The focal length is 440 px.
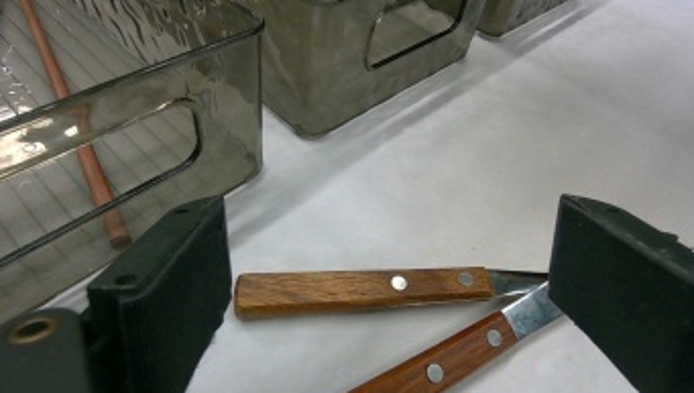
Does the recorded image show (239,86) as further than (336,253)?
No

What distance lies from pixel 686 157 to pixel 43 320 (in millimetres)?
321

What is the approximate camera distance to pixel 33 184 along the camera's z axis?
0.623 ft

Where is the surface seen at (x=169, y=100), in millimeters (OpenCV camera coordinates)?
(-58, -31, 145)

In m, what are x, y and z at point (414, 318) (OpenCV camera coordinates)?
(0.026, 0.048, 0.173)

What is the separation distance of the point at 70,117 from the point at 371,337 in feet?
0.400

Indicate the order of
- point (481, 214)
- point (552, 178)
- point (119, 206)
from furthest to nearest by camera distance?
point (552, 178), point (481, 214), point (119, 206)

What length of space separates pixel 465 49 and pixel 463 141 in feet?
0.274

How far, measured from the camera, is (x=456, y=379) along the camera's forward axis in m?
0.150

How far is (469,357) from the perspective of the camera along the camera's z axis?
154mm

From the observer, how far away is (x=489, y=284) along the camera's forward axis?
17.4 centimetres

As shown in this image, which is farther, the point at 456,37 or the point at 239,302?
the point at 456,37

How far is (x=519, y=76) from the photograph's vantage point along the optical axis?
0.299 m

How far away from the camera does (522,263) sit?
0.196 m

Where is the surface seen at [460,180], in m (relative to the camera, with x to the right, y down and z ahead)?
(0.059, -0.008, 0.227)

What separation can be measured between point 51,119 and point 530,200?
0.203 metres

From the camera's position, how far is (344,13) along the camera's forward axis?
7.25 inches

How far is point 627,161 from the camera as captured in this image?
0.253m

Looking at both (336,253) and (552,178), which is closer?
(336,253)

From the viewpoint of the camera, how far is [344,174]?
0.220 meters

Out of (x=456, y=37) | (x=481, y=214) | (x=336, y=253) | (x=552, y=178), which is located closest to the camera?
(x=336, y=253)

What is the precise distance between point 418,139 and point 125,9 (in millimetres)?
174

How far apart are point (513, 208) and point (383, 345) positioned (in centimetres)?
10.0
